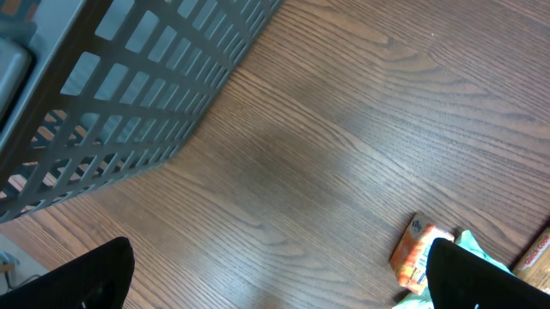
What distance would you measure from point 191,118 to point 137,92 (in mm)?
127

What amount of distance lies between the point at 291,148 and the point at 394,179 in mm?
133

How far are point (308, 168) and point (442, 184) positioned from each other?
0.528ft

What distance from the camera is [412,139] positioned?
33.8cm

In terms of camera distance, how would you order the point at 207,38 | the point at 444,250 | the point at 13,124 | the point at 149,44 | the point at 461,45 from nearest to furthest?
the point at 444,250 → the point at 13,124 → the point at 149,44 → the point at 207,38 → the point at 461,45

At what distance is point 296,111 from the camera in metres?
0.360

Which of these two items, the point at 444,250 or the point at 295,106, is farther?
the point at 295,106

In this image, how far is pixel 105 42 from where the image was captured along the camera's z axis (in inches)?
5.73

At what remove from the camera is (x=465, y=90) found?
0.325m

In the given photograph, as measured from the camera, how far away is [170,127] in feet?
0.985

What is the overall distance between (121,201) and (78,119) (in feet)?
0.928

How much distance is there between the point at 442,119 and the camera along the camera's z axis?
0.331 m

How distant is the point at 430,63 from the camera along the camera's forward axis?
33.1 cm

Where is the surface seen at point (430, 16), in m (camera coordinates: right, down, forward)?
(0.185, -0.165, 0.329)

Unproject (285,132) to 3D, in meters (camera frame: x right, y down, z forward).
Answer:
(0.013, -0.030, 0.364)

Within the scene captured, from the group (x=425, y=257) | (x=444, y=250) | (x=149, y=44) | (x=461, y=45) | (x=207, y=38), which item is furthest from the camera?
(x=461, y=45)

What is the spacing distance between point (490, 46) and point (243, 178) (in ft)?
1.101

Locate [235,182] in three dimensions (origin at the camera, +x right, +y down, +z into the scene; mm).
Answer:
(-55, 36, 379)

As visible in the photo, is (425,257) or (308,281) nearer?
(425,257)

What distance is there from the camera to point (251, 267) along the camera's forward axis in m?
0.380

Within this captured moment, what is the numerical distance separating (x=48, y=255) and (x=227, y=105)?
37.6cm

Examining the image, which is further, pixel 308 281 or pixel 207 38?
pixel 308 281

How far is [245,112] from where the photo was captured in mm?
372
